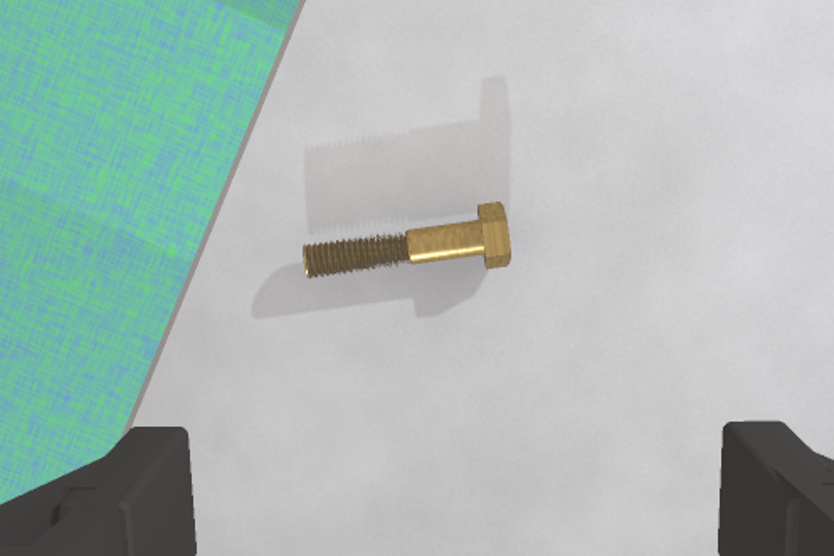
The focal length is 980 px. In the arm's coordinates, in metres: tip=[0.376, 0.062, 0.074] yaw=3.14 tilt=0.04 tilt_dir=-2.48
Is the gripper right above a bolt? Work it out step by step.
Bolt: pixel (417, 246)
Spot straight below the gripper: (434, 304)
Offset right in the image ≈ -0.004 m
Offset up in the image ≈ 0.019 m
Image right, in the arm's axes = (cos(yaw), sin(yaw)) = (cos(3.14), sin(3.14)) = (-1.000, 0.002)
Image up, in the arm's axes = (-sin(yaw), cos(yaw)) = (-0.002, -1.000)
Move = offset right × image right + offset up × image up = -0.004 × (-1.000, 0.002) + 0.019 × (-0.002, -1.000) = (0.004, -0.019) m
Goal = tip + move = (0.376, 0.062) + (0.004, -0.019) = (0.380, 0.043) m
Length of the move = √(0.004² + (-0.019)²) = 0.019 m
Lined up (within 0.02 m)? 0.019 < 0.02, so yes
